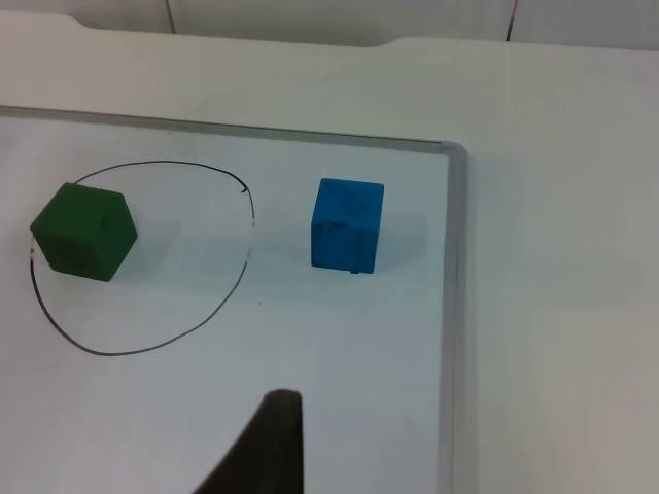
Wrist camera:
> Between the surface at (262, 371) and the surface at (355, 241), what's the distance? No need to be exact.
116 mm
> Between the surface at (311, 156) and the surface at (385, 273), what's the distance? No need to be exact.
154 mm
> Between the surface at (357, 36) and the surface at (164, 259), what's the distance? No need to be exact.
401 mm
> how far away is the surface at (311, 156) from the camera in this shot
No need to be exact.
581 mm
> The surface at (357, 36) farther than the surface at (224, 431) by? No need to be exact.
346 mm
> At what distance from the camera does the surface at (385, 273) appear? No need to be exact.
489 mm
> What's the depth of the surface at (262, 371) in this frame? No need to be exact.
432 mm
> Find the distance between the surface at (164, 259) and the camera. No need to be exact.
500 mm
